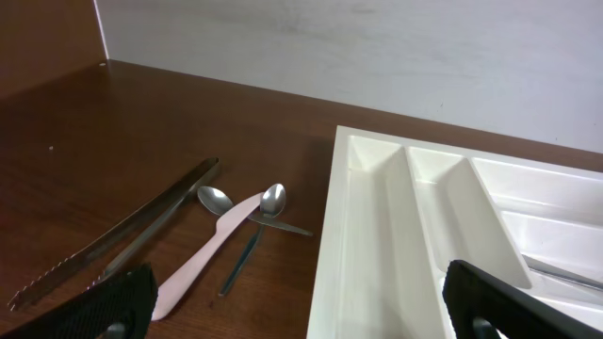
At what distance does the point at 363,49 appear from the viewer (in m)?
0.546

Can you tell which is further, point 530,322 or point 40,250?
point 40,250

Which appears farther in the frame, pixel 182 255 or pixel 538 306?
pixel 182 255

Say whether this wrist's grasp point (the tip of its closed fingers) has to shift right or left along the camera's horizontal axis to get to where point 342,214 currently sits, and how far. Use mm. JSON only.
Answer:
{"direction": "right", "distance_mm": 37}

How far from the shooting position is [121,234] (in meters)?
0.292

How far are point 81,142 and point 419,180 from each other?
0.459 metres

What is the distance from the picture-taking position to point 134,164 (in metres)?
0.380

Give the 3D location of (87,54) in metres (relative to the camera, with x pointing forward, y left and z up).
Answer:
(0.603, 0.430, 0.232)

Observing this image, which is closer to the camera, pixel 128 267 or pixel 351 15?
pixel 128 267

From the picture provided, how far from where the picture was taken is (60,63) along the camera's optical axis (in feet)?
1.816

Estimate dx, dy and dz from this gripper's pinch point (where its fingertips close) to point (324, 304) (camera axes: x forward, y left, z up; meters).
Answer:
(0.110, -0.015, -0.056)

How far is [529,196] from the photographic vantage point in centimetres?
40.9

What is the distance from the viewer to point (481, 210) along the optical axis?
0.332 metres

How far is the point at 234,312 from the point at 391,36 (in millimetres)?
491

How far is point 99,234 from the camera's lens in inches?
11.43

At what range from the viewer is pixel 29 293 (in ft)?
0.773

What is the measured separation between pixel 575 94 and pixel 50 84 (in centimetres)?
90.8

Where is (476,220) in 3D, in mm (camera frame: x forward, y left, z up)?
(337, -192, -56)

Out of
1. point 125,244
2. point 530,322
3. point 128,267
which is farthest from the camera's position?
point 125,244

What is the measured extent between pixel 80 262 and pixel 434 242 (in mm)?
348

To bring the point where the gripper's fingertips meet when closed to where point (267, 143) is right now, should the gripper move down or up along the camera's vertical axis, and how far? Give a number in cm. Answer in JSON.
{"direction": "up", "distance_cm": 7.3}

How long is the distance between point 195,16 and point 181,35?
0.050 metres

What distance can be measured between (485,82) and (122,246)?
59.6 cm

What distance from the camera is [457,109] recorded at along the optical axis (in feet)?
1.875

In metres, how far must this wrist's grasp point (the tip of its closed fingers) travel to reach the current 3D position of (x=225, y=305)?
0.182

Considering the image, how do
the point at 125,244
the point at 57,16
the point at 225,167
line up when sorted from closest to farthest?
the point at 125,244 < the point at 225,167 < the point at 57,16

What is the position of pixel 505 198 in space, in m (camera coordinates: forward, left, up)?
(0.412, -0.275, -0.038)
